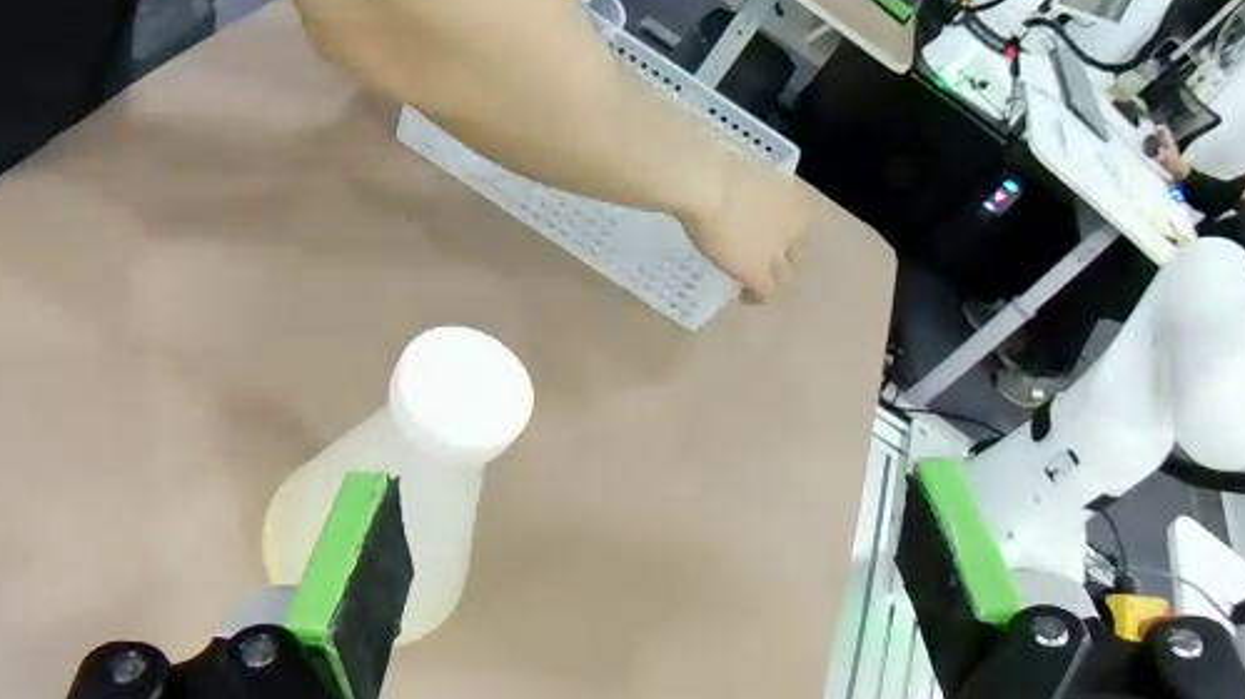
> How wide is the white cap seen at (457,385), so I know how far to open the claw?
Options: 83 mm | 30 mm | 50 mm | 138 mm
50 mm
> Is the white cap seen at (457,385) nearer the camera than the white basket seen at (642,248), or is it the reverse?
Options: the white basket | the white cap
the white cap
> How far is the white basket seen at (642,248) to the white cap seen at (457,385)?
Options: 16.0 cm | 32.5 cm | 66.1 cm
32.5 cm
